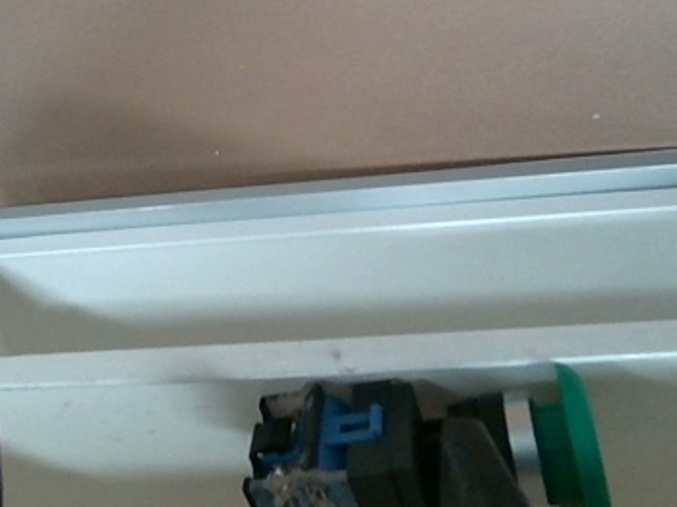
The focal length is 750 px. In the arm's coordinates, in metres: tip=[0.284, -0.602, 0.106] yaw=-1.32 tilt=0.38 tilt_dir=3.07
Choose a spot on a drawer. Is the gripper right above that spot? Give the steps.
Drawer: at (341, 357)
Going straight down, the gripper lands at: (238, 393)
Error right in the picture: about 0.026 m
Error up in the picture: about 0.012 m
Picture right, in the arm's axes = (cos(yaw), sin(yaw)) = (cos(-1.32), sin(-1.32)) = (0.248, -0.969)
Picture up, in the arm's axes = (-sin(yaw), cos(yaw)) = (0.969, 0.248)
Move = error right * picture right + error up * picture up = 0.026 * (0.248, -0.969) + 0.012 * (0.969, 0.248) = (0.018, -0.022) m
New position = tip + move = (0.284, -0.602) + (0.018, -0.022) = (0.302, -0.624) m
Distance to move = sqrt(0.018^2 + (-0.022)^2) = 0.028 m
Lined up (within 0.02 m)? 0.028 >= 0.02, so no
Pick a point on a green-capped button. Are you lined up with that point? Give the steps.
Green-capped button: at (573, 442)
Going straight down, the gripper lands at: (238, 393)
Error right in the picture: about 0.074 m
Error up in the picture: about 0.010 m (measured parallel to the ground, though from here the point appears below the landing spot)
Picture right, in the arm's axes = (cos(yaw), sin(yaw)) = (cos(-1.32), sin(-1.32)) = (0.248, -0.969)
Picture up, in the arm's axes = (-sin(yaw), cos(yaw)) = (0.969, 0.248)
Move = error right * picture right + error up * picture up = 0.074 * (0.248, -0.969) + 0.010 * (0.969, 0.248) = (0.028, -0.069) m
New position = tip + move = (0.284, -0.602) + (0.028, -0.069) = (0.312, -0.671) m
Distance to move = sqrt(0.028^2 + (-0.069)^2) = 0.074 m
Lined up (within 0.02 m)? 0.074 >= 0.02, so no
